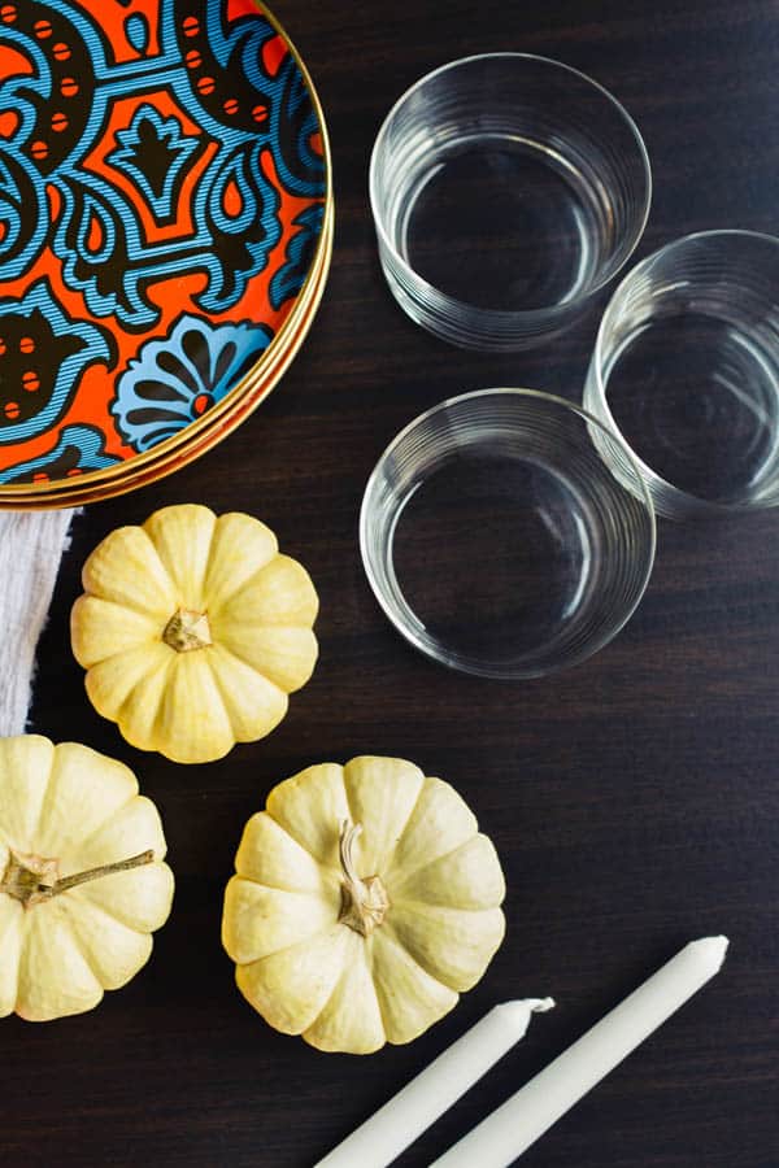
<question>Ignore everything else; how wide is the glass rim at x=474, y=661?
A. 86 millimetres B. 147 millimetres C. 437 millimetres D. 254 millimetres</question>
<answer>A.</answer>
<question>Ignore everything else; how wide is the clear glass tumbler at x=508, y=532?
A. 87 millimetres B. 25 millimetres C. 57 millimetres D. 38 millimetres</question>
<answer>A.</answer>
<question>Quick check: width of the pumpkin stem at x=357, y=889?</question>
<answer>11 millimetres</answer>
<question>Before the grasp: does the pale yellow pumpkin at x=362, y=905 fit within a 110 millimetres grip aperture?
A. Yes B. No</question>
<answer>A.</answer>
